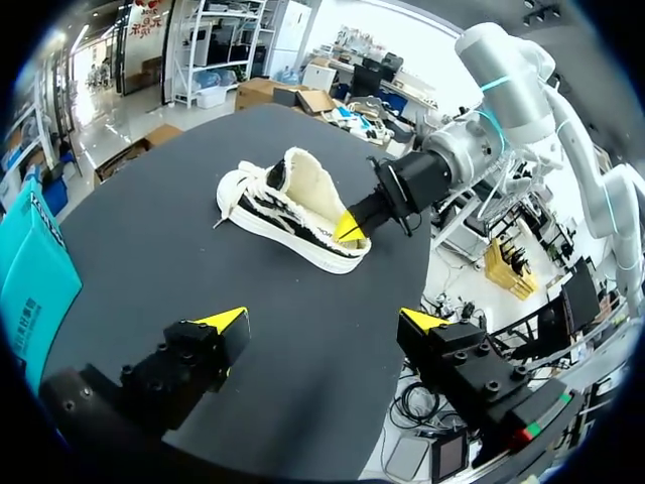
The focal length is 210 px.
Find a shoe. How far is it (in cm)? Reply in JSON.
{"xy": [287, 204], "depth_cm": 24.3}
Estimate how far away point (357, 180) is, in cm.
49.5
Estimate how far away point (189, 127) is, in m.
1.773
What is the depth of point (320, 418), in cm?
18.3
